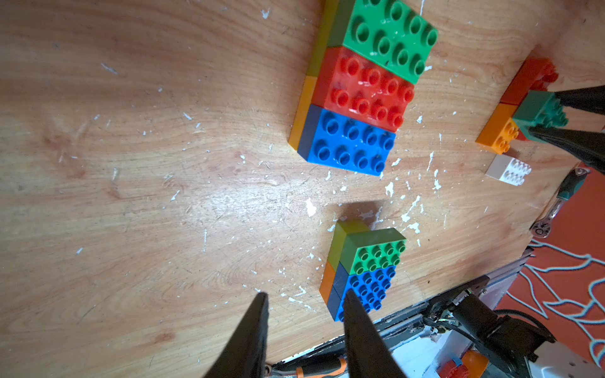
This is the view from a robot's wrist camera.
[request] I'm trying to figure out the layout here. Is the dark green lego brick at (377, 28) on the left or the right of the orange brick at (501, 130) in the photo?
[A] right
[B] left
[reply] B
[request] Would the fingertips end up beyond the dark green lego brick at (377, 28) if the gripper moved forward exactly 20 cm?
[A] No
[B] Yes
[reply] B
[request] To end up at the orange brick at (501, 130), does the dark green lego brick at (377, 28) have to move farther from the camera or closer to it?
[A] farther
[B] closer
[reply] A
